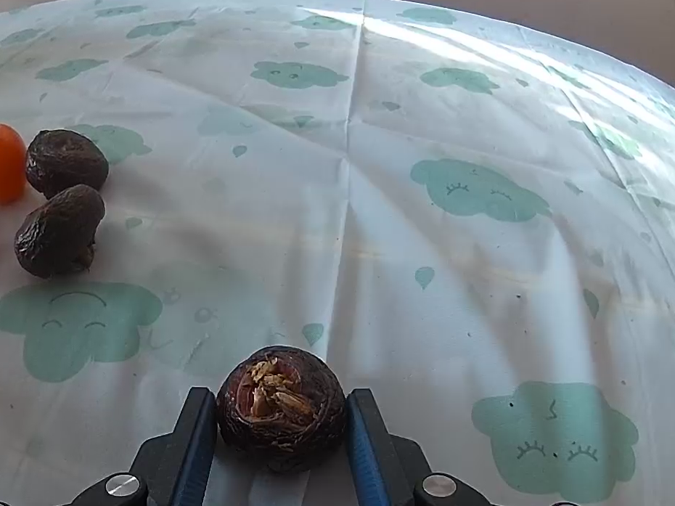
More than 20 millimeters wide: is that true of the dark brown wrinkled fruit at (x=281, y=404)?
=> Yes.
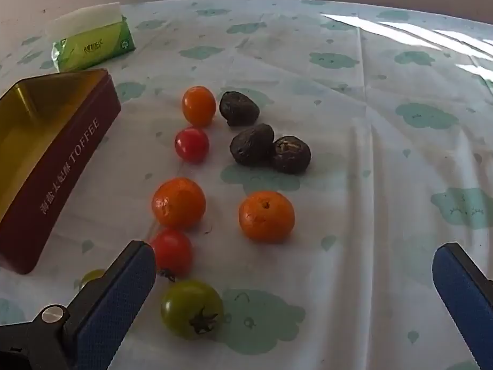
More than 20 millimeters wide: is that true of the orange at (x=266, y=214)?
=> Yes.
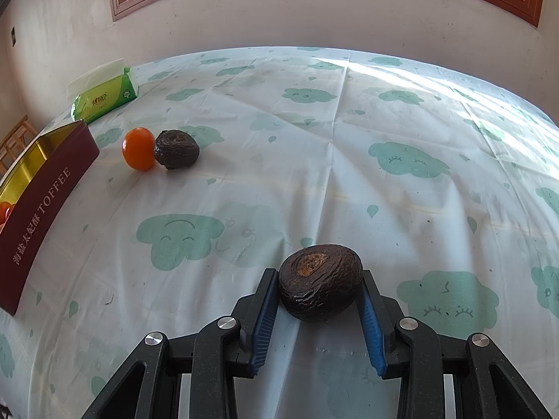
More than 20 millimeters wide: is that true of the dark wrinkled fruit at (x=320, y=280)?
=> Yes.
